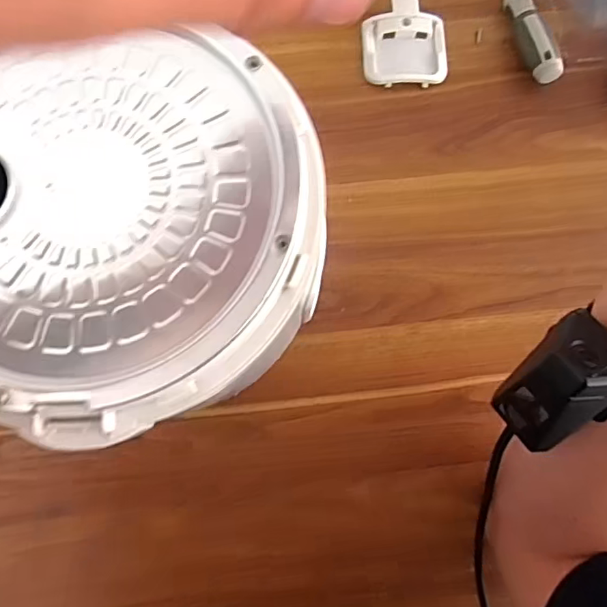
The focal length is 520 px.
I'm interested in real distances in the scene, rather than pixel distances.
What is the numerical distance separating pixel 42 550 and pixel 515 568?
30.3cm

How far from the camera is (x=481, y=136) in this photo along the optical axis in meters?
0.431

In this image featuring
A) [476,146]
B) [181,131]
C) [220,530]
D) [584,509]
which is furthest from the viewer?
[476,146]

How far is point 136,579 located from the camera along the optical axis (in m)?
0.372

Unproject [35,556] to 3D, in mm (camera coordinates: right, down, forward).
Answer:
(-182, 169, 372)

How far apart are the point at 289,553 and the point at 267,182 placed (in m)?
0.276

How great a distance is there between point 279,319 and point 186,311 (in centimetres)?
4.0

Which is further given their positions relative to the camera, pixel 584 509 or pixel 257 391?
pixel 257 391

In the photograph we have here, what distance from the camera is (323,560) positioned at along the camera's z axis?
38.6 cm

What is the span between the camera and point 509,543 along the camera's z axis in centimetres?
32.0

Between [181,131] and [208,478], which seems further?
[208,478]

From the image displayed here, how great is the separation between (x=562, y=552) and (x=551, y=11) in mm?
434

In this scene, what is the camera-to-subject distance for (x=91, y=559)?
1.222 feet

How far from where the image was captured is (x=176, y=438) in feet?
1.267

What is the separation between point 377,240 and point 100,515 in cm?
28.2

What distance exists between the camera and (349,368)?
1.307ft

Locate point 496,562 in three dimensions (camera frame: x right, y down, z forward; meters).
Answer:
(0.119, 0.158, 0.344)

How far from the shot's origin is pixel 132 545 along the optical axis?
0.374 m

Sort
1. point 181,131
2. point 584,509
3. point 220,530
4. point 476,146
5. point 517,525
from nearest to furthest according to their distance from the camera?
1. point 181,131
2. point 584,509
3. point 517,525
4. point 220,530
5. point 476,146

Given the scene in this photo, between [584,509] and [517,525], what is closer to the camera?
[584,509]

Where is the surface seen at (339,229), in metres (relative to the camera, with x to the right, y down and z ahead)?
(0.029, -0.060, 0.412)

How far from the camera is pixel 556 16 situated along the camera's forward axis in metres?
0.448

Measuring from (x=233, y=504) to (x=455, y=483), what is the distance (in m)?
0.156
